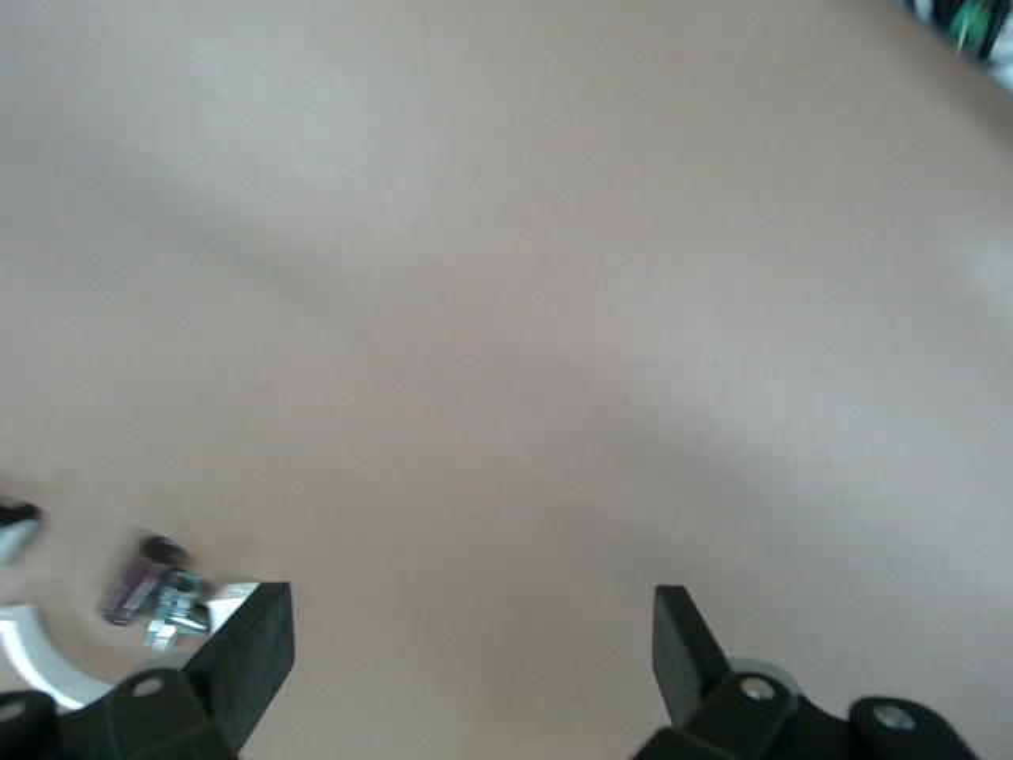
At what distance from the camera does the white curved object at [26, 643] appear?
45.2 centimeters.
